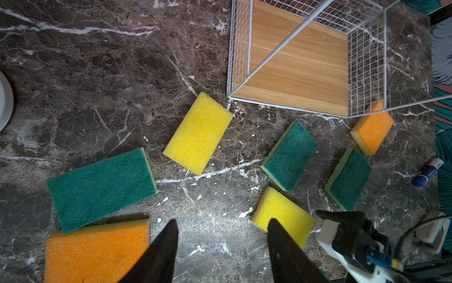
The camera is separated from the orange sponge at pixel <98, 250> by 8.3 inches.
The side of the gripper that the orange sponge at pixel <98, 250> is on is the left.
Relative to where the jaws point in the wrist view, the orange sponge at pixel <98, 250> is 5.3 inches down.
